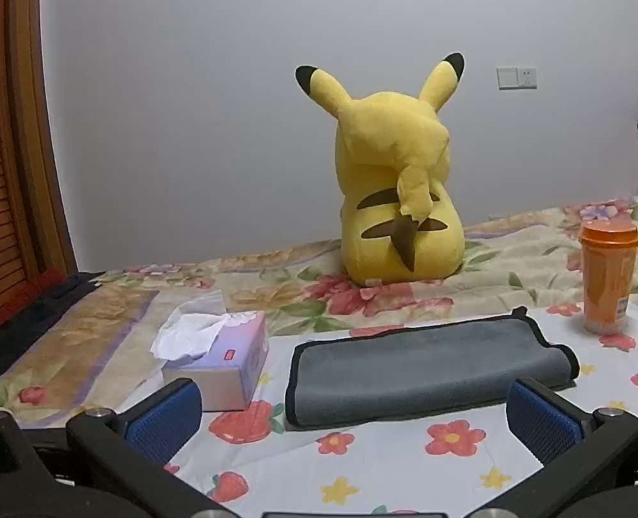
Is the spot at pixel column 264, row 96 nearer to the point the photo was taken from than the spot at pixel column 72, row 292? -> no
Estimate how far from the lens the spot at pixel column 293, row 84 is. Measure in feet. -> about 5.8 feet
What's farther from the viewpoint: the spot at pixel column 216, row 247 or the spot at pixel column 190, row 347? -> the spot at pixel column 216, row 247
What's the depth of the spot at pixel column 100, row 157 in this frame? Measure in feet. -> about 6.1 feet
